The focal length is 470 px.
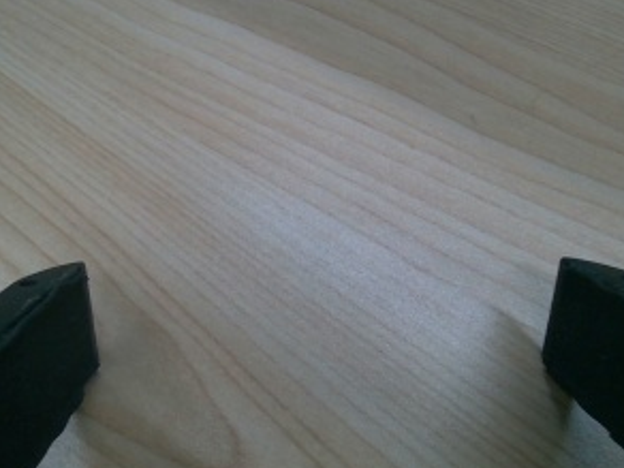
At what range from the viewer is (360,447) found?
0.089m

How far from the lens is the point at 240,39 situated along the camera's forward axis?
0.456ft

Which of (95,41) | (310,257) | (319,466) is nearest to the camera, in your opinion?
(319,466)

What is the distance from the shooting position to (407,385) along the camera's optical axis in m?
0.095

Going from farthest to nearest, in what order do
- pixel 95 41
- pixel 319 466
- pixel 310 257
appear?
pixel 95 41 → pixel 310 257 → pixel 319 466

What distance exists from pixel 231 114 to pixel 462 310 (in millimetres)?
76

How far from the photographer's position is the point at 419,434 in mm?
91

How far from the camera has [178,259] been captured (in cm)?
10.4

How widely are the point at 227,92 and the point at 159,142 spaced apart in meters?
0.024

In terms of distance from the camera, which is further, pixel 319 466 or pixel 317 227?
pixel 317 227

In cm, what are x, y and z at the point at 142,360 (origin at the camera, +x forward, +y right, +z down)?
(9.3, -3.5, 2.6)

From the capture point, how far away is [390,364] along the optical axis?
0.097 metres

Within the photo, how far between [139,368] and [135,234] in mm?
32

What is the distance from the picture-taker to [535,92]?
13.6 centimetres

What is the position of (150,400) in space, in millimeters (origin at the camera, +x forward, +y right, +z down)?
(90, -32, 33)

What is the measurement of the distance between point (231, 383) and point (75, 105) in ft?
0.284

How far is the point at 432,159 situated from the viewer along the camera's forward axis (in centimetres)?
12.3

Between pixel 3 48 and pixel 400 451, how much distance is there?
151 mm

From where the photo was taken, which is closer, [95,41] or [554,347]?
[554,347]

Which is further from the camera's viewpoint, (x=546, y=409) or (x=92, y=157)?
(x=92, y=157)

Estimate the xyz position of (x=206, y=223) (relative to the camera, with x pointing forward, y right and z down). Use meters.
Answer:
(0.109, -0.025, -0.003)

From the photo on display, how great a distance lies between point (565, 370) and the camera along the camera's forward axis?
0.284 feet

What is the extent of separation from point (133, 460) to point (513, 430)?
0.073m
